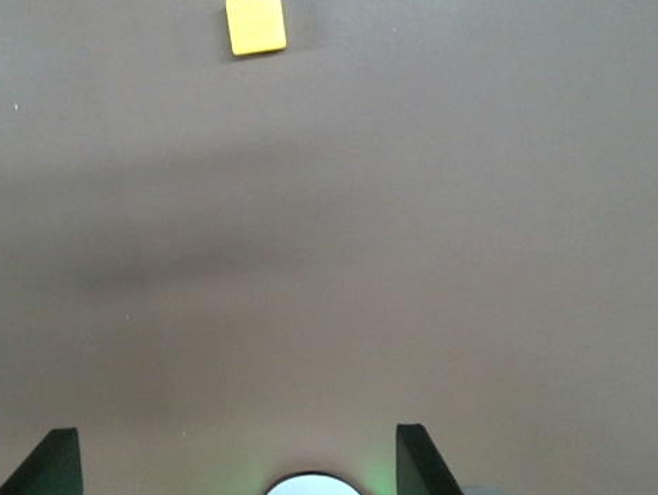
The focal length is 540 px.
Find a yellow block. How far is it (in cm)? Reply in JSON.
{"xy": [257, 27], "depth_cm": 49.1}
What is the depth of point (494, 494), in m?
0.699
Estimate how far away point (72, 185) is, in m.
0.595
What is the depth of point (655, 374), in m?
0.628
